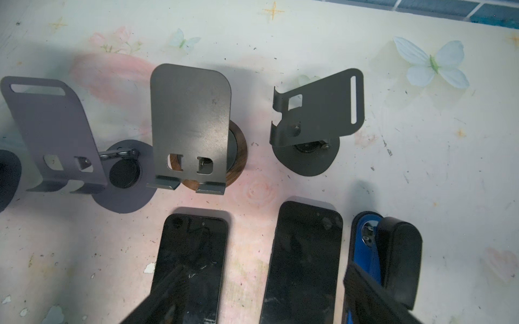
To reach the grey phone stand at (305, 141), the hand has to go right.
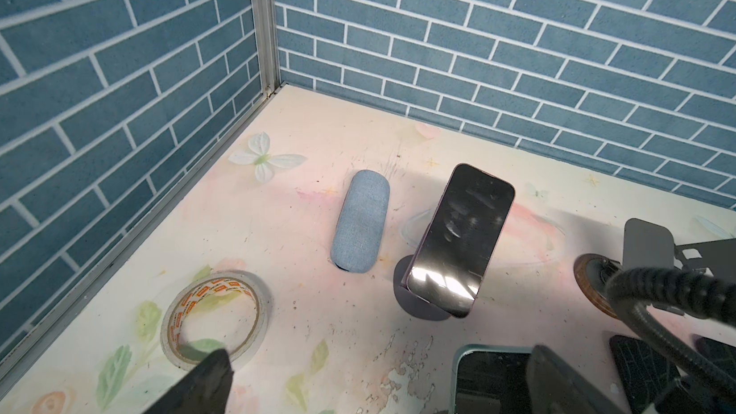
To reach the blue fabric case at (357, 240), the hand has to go left.
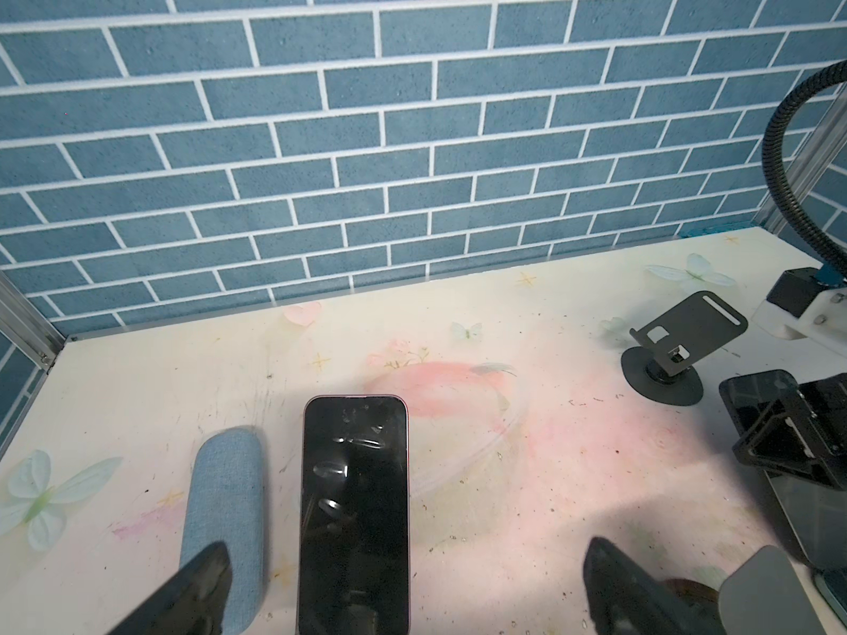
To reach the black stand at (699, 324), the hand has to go right.
